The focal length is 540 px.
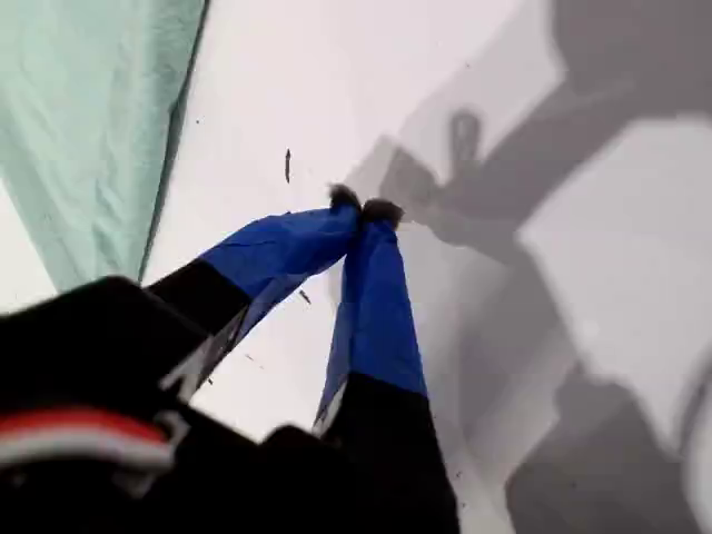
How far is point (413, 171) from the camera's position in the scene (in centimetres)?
15.7

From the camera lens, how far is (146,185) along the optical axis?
0.25 m

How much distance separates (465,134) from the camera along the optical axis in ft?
0.47

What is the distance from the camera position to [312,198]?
18.6 cm

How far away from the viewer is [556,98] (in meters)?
0.13

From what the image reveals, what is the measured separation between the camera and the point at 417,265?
0.543ft

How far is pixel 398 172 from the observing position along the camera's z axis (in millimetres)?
160

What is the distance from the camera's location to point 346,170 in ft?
0.56

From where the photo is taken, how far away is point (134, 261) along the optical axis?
280mm
